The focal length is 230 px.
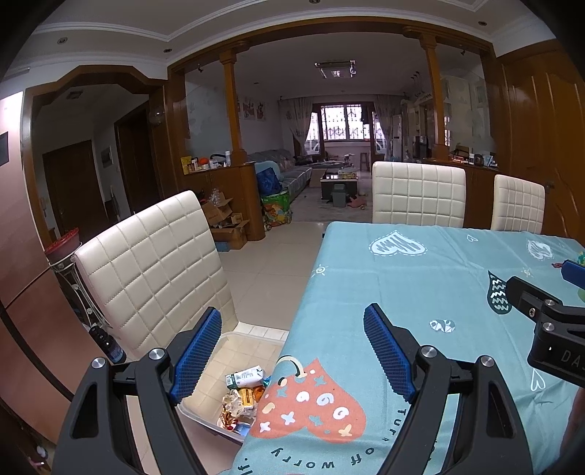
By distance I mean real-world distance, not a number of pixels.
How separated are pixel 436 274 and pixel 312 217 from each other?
2.619 meters

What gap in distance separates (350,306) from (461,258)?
36.2 centimetres

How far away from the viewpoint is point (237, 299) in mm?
1640

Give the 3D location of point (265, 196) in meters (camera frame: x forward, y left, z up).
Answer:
(2.736, 0.338, 0.651)

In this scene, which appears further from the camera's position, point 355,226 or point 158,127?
point 158,127

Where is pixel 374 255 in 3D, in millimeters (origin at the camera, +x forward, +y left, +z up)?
(547, -209, -18)

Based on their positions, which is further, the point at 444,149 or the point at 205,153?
the point at 205,153

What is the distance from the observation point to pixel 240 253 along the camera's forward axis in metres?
2.294

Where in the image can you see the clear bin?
(255, 341)

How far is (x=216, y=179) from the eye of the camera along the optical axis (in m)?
2.284

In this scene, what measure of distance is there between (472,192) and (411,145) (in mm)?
3155

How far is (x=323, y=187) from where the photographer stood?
11.227 feet

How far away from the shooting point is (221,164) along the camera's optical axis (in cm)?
231.2

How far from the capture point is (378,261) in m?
0.519

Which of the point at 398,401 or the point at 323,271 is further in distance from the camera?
the point at 323,271

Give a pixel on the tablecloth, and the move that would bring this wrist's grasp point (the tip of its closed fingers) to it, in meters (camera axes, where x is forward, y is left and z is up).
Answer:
(402, 278), offset (0.317, -0.240, -0.031)

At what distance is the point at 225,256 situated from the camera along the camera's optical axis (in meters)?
2.272

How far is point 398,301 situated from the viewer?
38.8 centimetres

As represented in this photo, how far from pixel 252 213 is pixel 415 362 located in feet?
7.932
